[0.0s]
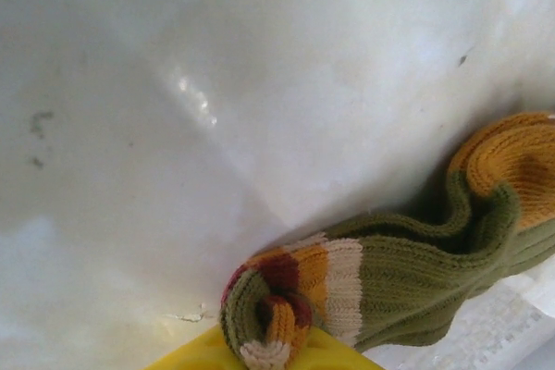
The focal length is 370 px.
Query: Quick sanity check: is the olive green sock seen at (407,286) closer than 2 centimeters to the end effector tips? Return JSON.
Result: {"result": false}
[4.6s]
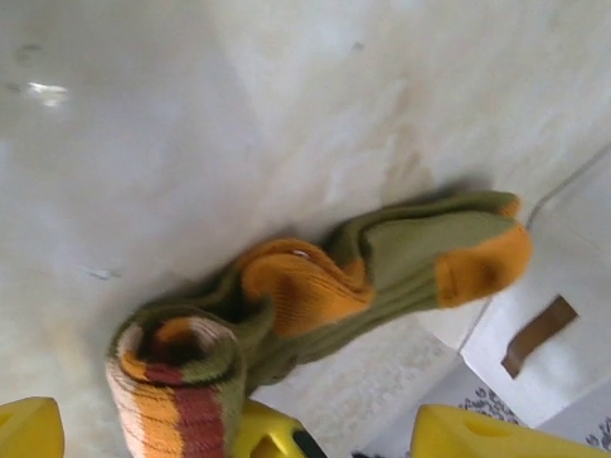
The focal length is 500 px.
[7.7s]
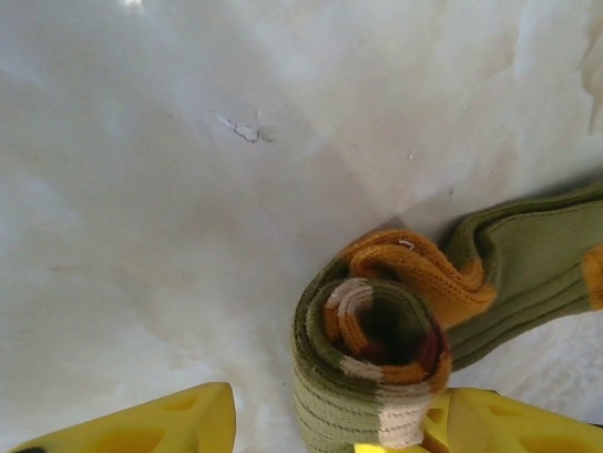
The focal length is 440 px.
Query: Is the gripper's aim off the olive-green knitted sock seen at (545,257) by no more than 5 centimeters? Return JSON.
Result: {"result": false}
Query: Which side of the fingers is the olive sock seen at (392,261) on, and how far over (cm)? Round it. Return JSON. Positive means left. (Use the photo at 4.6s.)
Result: {"left_cm": -6}
